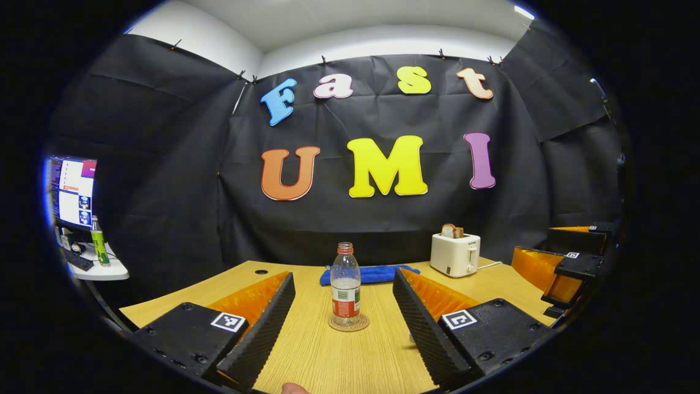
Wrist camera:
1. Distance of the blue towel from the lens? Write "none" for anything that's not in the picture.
58.7 centimetres.
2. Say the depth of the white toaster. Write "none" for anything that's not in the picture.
52.2 centimetres.
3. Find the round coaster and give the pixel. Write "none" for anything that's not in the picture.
348,323
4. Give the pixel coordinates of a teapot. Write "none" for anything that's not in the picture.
none
